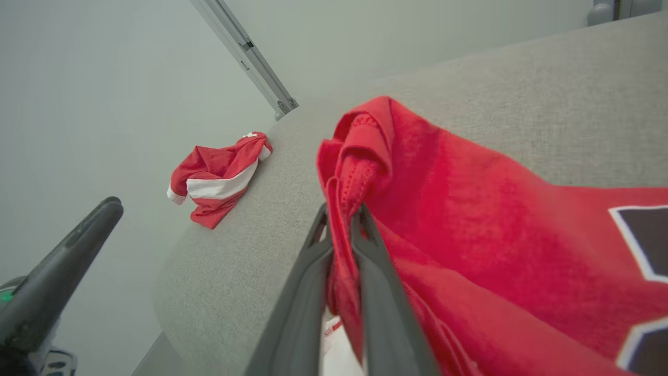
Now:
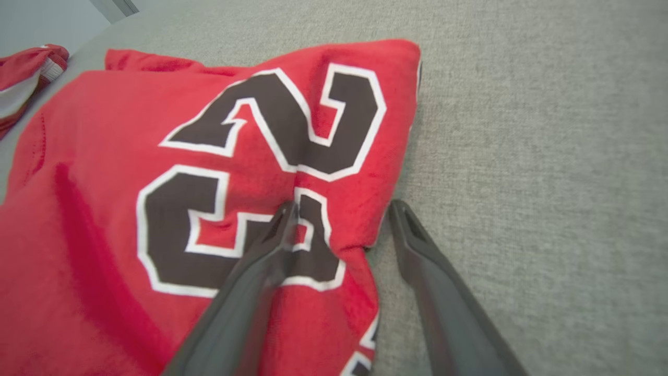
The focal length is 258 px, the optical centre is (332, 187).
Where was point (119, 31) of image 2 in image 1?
[312, 122]
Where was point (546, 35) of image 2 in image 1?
out of view
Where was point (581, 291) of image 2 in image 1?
out of view
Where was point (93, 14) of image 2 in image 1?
[259, 100]
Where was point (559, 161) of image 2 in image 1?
out of view
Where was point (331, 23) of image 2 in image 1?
[583, 130]
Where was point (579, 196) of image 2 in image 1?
out of view
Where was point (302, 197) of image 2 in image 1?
out of view
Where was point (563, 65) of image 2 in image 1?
out of view
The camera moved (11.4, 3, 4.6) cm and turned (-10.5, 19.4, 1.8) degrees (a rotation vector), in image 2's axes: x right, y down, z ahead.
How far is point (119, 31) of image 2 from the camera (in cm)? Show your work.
In image 1: (312, 122)
Lens distortion: too large to triangulate
Estimated depth ≈ 34.7 cm
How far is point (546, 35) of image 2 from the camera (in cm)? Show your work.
In image 1: out of view, so can't triangulate
Estimated depth ≈ 12.1 cm
